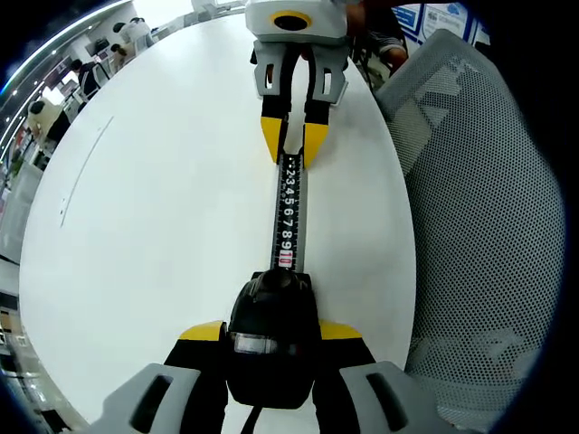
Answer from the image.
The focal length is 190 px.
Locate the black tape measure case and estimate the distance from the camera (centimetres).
(271, 337), 7.6 centimeters
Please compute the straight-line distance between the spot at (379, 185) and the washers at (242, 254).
I can't spot any washers.
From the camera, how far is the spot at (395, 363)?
Around 12.6 centimeters.
